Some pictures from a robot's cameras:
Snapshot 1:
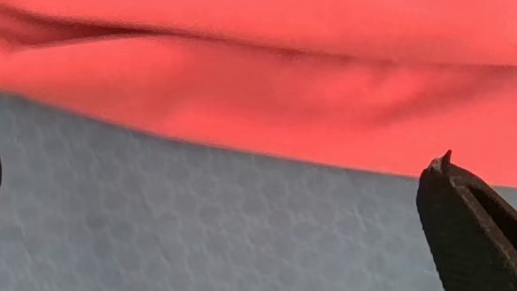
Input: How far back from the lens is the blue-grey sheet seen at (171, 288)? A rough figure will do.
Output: 177 mm.
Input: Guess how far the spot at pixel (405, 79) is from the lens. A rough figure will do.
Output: 187 mm.
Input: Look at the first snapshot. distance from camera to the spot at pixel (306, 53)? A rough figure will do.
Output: 179 mm.
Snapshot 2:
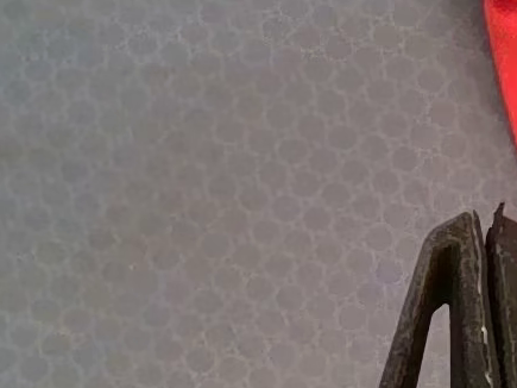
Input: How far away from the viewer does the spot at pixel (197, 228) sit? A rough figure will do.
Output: 211 mm.
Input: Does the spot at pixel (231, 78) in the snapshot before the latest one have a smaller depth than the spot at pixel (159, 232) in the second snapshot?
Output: Yes.
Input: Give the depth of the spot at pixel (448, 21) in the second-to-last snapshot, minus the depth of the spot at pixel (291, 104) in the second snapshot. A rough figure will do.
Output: -35 mm.
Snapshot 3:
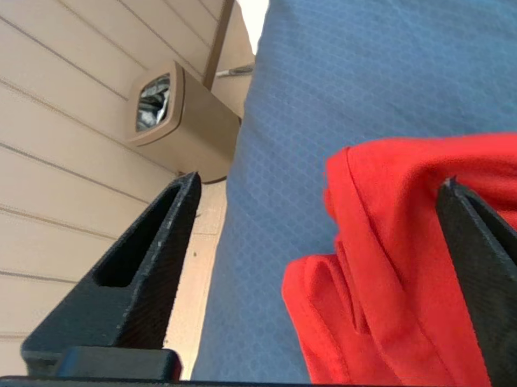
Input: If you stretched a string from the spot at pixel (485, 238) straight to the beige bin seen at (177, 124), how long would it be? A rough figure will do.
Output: 856 mm.
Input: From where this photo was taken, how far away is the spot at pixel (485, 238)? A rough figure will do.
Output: 88 mm.
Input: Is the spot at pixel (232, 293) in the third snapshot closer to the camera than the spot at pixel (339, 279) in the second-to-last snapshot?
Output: No.
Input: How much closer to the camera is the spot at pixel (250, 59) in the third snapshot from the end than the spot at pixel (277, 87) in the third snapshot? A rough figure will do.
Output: 101 mm.
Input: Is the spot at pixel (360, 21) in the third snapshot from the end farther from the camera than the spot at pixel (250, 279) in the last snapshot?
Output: No.
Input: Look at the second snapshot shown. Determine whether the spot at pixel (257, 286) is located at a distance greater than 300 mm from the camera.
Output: No.
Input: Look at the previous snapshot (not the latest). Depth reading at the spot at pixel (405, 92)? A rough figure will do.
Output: 210 mm.
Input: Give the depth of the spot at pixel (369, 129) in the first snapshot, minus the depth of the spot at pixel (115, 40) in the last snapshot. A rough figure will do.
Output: -783 mm.
